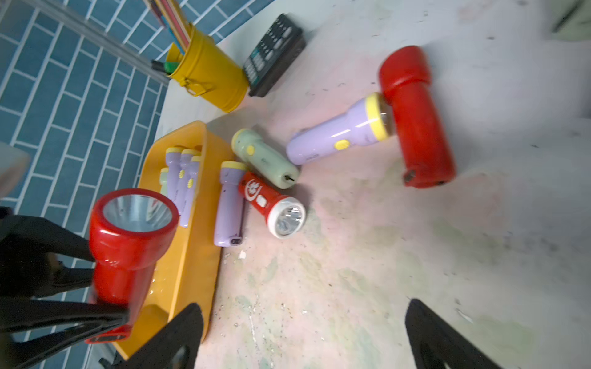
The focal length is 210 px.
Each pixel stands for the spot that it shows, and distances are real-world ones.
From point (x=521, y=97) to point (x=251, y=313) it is 36 centimeters.
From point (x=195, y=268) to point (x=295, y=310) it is 15 centimeters.
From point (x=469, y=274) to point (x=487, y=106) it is 14 centimeters.
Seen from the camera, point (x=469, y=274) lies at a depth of 17 centimeters.
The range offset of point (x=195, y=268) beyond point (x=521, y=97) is 12 centimeters.
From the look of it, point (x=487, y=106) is 18 centimeters from the camera.
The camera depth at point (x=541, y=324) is 14 centimeters.
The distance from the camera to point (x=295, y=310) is 25 centimeters.
